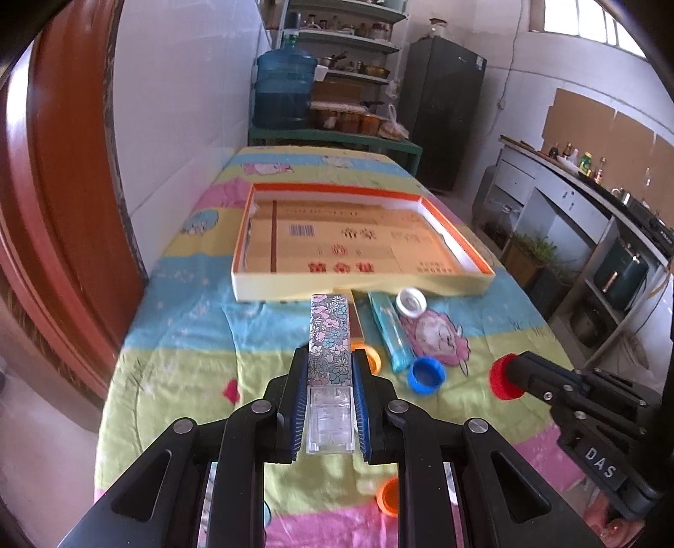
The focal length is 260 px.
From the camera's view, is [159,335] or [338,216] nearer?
[159,335]

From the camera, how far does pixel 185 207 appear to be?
0.341 metres

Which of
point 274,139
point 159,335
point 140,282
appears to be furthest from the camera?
point 274,139

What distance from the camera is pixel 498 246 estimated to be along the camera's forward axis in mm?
1376

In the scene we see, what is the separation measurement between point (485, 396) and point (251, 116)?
1.234m

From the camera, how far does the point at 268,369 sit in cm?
19.1

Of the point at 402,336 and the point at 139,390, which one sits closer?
the point at 139,390

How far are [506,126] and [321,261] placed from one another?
7.800ft

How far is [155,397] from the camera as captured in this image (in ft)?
0.494

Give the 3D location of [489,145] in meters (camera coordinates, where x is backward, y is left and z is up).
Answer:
(-1.763, -1.422, 1.291)

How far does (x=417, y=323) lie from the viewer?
0.249 metres

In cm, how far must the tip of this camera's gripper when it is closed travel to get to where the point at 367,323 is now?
11.1

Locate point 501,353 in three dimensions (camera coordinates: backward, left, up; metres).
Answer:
(-0.231, -0.182, -0.070)

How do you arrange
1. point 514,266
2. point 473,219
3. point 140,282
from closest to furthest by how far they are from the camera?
point 140,282 < point 514,266 < point 473,219

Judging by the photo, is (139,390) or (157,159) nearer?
(139,390)

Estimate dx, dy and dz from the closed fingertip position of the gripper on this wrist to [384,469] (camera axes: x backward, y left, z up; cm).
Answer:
(-1.3, -3.6, -8.8)

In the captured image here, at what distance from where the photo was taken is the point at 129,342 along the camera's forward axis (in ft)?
0.589

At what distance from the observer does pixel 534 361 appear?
0.402ft

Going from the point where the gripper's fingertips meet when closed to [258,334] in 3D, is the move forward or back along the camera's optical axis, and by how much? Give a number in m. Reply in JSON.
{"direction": "forward", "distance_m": 0.083}

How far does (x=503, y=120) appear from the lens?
153.3 cm

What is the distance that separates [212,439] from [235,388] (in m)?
0.117

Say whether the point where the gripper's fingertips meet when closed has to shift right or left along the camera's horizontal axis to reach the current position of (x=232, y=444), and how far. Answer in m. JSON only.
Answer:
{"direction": "left", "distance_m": 0.027}

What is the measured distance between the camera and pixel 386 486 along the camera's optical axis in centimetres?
12.8

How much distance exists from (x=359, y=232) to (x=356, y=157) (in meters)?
0.502

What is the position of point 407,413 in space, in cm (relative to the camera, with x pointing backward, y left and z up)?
(-7.5, -2.4, -4.0)

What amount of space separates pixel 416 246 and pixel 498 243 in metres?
1.414

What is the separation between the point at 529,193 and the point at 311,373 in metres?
1.543
